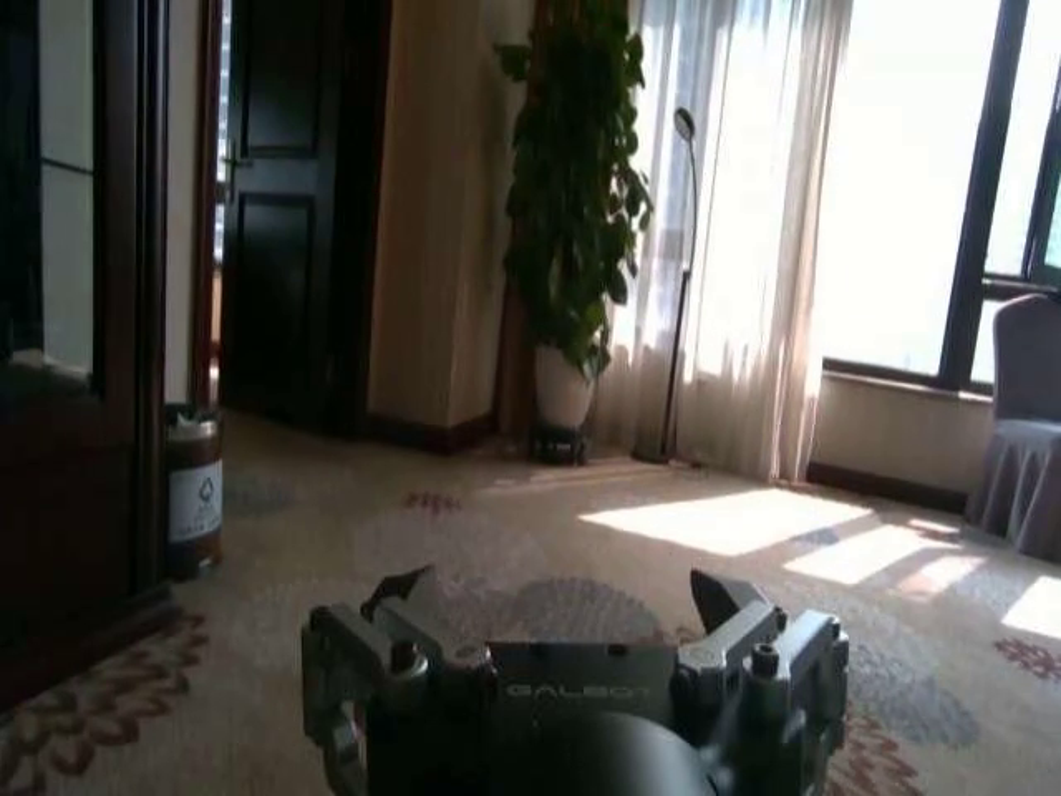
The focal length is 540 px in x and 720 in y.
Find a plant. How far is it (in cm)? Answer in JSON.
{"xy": [581, 206], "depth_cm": 239.2}
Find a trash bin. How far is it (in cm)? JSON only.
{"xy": [193, 430], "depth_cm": 116.8}
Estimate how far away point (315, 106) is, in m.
2.444
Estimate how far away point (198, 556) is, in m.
1.221
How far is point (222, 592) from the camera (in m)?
1.189
